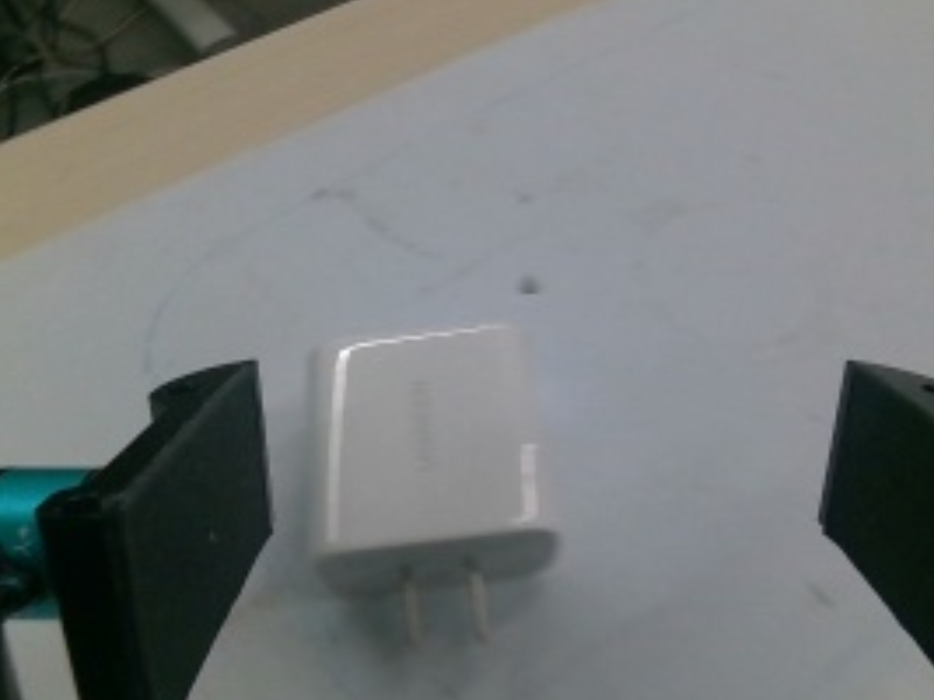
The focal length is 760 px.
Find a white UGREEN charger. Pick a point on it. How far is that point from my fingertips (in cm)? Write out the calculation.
Where the fingertips would meet: pixel (548, 441), depth ≈ 11.2 cm
White UGREEN charger: pixel (435, 516), depth ≈ 14.0 cm
Ahead = object depth − fingertip depth = 14.0 − 11.2 = 2.8 cm
Right of the fingertips ≈ -1.8 cm
Down from the fingertips ≈ 1.5 cm
Total distance = √(ahead² + right² + down²) = √(2.8² + (-1.8)² + 1.5²) = 3.7 cm
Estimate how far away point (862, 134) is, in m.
0.231
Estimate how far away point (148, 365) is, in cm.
19.2
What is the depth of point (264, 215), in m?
0.219
